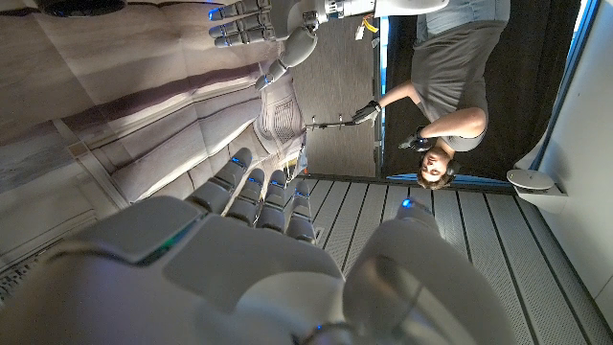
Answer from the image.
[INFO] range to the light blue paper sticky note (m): Not found
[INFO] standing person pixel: (445, 96)
